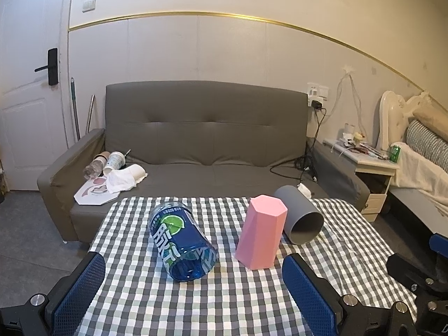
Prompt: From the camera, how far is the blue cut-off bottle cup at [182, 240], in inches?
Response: Roughly 10.1 in.

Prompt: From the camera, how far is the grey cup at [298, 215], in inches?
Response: Roughly 12.3 in.

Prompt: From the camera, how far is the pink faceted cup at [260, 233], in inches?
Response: Roughly 10.5 in.

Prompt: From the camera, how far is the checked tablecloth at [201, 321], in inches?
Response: Roughly 8.7 in.

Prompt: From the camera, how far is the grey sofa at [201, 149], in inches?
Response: Roughly 44.6 in.

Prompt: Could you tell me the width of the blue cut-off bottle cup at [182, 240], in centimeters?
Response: Roughly 6.3 cm.

